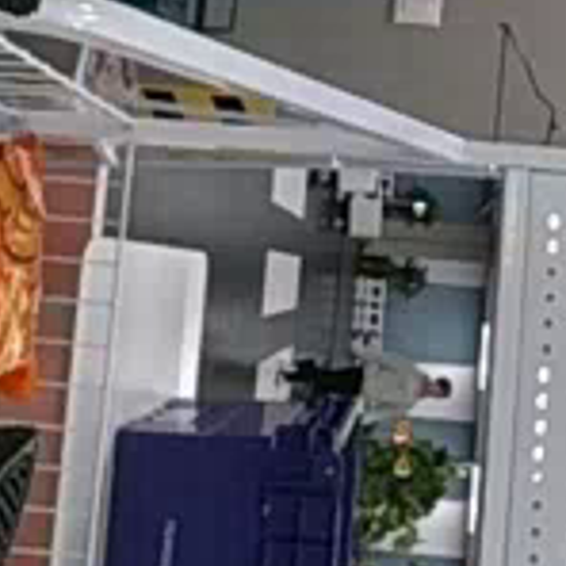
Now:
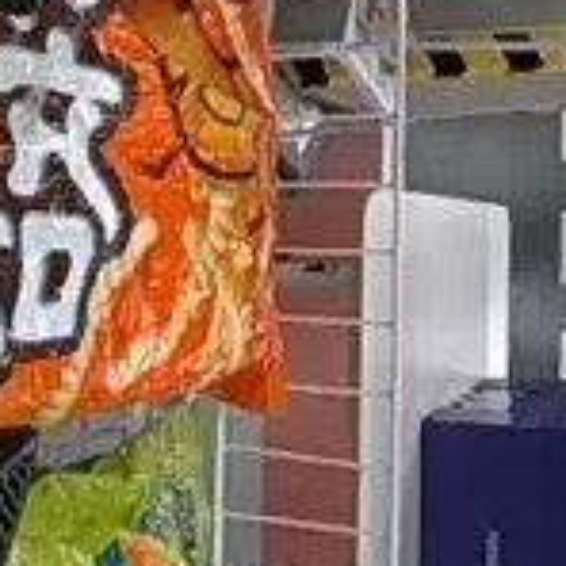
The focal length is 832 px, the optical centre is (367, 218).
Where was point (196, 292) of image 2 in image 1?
[0, 324]
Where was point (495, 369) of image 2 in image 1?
[185, 389]
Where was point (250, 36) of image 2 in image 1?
[32, 166]
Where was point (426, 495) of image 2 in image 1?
[116, 493]
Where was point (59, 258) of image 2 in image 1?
out of view
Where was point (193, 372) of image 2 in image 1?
out of view
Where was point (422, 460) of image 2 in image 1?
[115, 462]
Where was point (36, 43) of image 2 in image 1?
out of view
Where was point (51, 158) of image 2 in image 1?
out of view
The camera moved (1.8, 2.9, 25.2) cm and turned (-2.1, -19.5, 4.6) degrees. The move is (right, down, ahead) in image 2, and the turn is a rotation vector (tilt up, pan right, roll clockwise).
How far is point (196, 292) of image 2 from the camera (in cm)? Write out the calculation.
Match in image 1: (0, 324)
Lens distortion: small
Without the rotation = (0, 324) rotated by (2.1, 19.5, -4.6) degrees = (312, 301)
Parallax in x = 312 - 196 = 116 px
Pixels from centre = 312 - 367 = -55 px
Depth = (focal length · move right - pixels from centre · move ahead) / parallax = (832 · 1.8 - (-55) · 25.2) / 116 = (1497.6 - (-1386)) / 116 = 2883.6 / 116 = 24.9 cm
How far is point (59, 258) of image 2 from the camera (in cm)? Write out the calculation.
Match in image 1: out of view, so can't triangulate
Depth ≈ 20.5 cm
